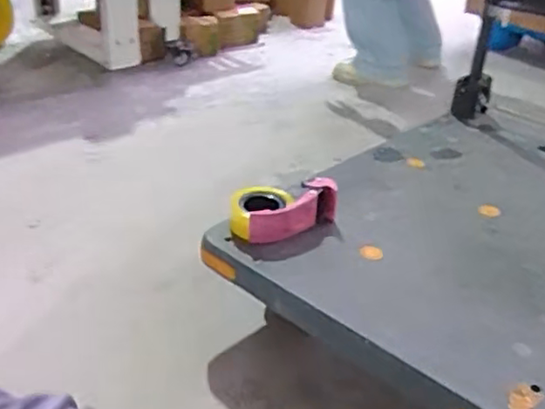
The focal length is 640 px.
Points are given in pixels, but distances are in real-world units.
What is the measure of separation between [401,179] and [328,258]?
29.7 cm

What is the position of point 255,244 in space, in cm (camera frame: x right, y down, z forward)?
(-2.5, 6.0, 97.0)

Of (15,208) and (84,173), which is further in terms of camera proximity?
(84,173)

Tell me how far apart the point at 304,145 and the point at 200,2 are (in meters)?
0.73

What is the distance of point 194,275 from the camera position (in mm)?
1193

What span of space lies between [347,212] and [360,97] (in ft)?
3.08

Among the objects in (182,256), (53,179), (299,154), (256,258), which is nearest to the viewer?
(256,258)

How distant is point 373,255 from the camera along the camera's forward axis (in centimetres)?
98.1

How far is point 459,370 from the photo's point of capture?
0.78 meters

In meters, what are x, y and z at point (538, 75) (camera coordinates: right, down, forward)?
(0.833, -0.405, 2.061)

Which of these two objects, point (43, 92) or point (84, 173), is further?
point (43, 92)

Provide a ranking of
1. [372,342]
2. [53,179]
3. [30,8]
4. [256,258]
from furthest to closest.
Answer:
[30,8] > [53,179] > [256,258] > [372,342]

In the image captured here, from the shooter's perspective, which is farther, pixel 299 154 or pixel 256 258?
pixel 299 154

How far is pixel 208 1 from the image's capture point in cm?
207.0

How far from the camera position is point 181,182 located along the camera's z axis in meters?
1.53

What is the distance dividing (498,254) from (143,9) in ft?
4.27

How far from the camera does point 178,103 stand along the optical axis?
1.78m

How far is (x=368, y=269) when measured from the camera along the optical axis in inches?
37.33

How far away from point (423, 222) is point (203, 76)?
107.4cm

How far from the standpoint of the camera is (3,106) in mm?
1642

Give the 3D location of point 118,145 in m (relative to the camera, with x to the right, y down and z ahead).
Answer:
(-0.377, -0.145, 1.557)

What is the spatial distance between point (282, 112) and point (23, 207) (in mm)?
714

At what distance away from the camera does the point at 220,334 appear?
1.11m
